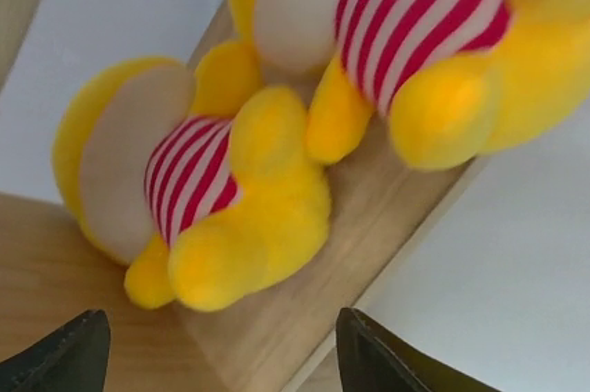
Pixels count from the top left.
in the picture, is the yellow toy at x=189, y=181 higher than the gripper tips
yes
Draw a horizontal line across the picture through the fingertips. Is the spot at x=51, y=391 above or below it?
below
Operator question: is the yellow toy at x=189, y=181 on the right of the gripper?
no
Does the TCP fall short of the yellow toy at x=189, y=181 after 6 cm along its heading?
yes
